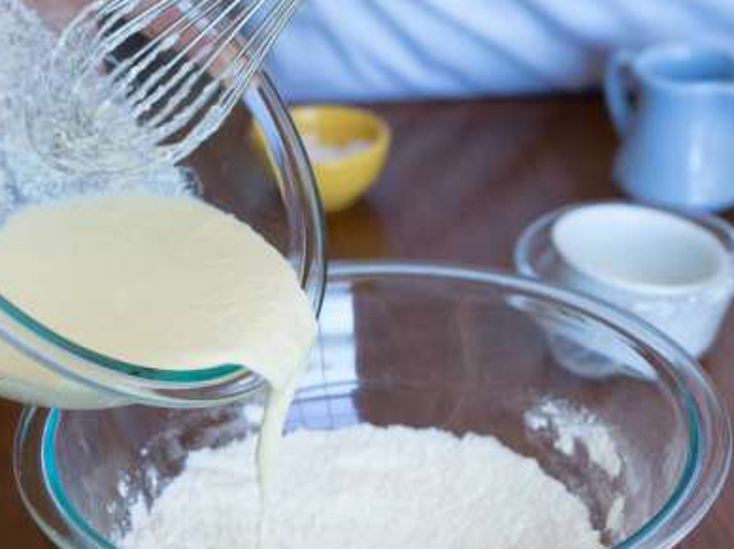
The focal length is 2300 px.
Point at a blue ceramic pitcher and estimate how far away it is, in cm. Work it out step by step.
Position in the image: (682, 127)
Opposite edges: (648, 48), (719, 208)
Apparent size = √((719 - 648)² + (208 - 48)²) = 175 px
Physical size ≈ 9.0 cm
Distance from the camera = focal length × physical size / apparent size = 2300 × 9.0 / 175 = 118.3 cm
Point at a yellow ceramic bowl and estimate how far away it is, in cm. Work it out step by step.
Position in the image: (342, 149)
Opposite edges: (329, 104), (355, 200)
Apparent size = √((355 - 329)² + (200 - 104)²) = 99 px
Physical size ≈ 5.2 cm
Distance from the camera = focal length × physical size / apparent size = 2300 × 5.2 / 99 = 120.8 cm
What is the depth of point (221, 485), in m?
0.93
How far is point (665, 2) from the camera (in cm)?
130.8
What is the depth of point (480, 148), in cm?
124.8
